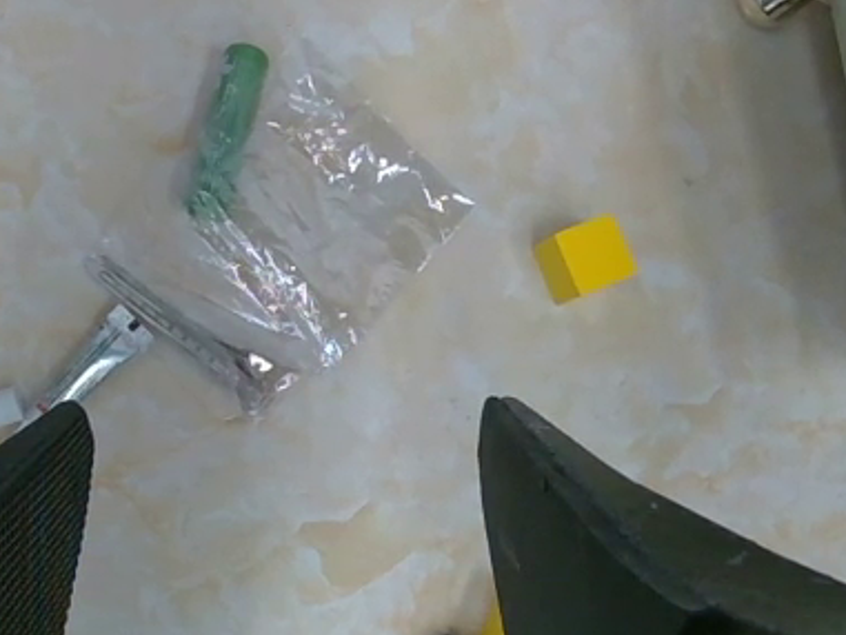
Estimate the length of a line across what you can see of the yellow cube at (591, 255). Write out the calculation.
Actual size ~ 3.2 cm
Endpoints: (544, 274), (625, 242)
Apparent size = sqrt((625 - 544)**2 + (274 - 242)**2) = 87 px
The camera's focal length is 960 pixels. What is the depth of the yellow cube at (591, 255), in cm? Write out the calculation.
Depth = focal length * actual size / apparent size = 960 * 3.2 / 87 = 35.3 cm
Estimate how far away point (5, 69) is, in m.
0.377
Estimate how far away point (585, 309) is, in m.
0.379
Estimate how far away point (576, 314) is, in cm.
37.9
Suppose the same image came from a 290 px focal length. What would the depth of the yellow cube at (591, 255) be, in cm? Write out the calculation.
Depth = focal length * actual size / apparent size = 290 * 3.2 / 87 = 10.7 cm
